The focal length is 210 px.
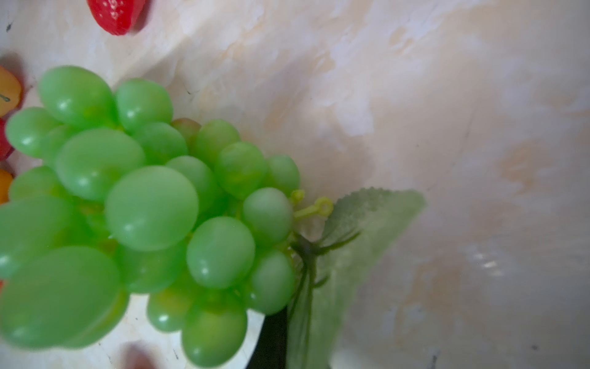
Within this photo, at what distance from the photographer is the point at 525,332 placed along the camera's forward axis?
7.1 cm

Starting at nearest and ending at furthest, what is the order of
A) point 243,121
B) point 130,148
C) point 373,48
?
point 130,148 → point 373,48 → point 243,121

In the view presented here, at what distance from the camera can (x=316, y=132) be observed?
0.093 meters

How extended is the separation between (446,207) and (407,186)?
15 mm

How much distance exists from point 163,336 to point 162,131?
12.8 centimetres

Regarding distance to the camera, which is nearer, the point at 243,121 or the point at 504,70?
the point at 504,70

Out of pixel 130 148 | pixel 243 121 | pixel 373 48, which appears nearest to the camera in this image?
pixel 130 148

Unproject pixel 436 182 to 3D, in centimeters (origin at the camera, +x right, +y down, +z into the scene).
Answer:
(5.6, 0.1, 7.8)

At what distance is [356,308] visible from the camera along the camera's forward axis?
90 mm

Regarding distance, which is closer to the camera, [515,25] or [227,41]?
[515,25]

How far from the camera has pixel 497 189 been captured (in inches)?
2.83

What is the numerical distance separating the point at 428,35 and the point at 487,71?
0.077ft

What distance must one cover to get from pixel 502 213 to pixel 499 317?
0.034 meters

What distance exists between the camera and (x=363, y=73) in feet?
0.282

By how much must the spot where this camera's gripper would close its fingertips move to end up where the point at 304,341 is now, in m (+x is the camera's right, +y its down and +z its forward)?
(0.004, -0.004, -0.032)

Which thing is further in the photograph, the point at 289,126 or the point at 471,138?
the point at 289,126

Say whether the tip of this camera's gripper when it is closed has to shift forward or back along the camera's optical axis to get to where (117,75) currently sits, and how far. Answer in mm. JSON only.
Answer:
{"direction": "forward", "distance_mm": 44}

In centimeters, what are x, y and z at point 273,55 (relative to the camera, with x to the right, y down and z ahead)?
(-0.7, -5.5, 10.0)

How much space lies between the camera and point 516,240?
71mm

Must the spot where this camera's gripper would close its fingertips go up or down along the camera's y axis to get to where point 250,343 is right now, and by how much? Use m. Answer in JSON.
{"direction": "down", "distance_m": 0.030}

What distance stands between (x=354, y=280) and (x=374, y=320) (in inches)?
0.65

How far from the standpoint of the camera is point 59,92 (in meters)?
0.067

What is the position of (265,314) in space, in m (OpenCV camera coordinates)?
(-0.008, 0.043, 0.070)

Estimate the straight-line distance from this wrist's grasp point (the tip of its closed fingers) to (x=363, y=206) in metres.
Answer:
0.051

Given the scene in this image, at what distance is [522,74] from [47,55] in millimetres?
299

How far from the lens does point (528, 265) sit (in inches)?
2.75

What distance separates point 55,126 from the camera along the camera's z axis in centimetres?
7.1
